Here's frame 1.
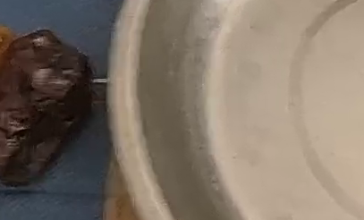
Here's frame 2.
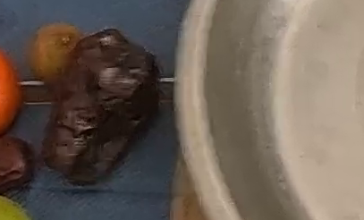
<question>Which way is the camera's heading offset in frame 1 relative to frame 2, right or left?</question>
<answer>right</answer>
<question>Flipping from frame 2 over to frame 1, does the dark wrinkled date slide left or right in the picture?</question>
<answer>left</answer>
